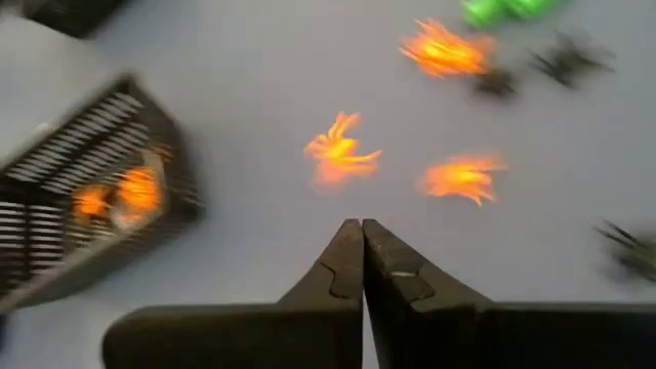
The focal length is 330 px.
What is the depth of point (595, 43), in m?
0.17
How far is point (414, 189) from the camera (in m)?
0.18
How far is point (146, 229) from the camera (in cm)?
19.5
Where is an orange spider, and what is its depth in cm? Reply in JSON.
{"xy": [447, 55], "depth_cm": 19.6}
